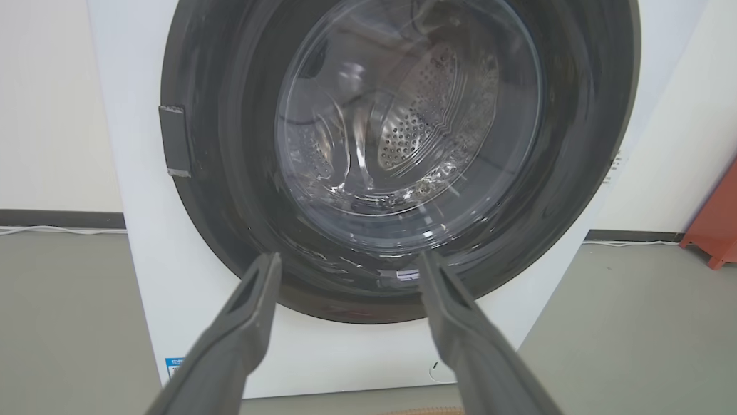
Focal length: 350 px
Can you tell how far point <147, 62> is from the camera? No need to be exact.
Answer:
about 27 centimeters
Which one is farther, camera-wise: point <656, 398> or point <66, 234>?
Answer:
point <66, 234>
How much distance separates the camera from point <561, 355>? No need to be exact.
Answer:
about 71 centimeters
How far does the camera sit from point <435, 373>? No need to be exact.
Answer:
about 59 centimeters
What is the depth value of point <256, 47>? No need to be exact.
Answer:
about 27 centimeters
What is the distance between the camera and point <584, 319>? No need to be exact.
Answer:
about 80 centimeters
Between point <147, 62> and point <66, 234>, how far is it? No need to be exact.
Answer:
about 80 centimeters
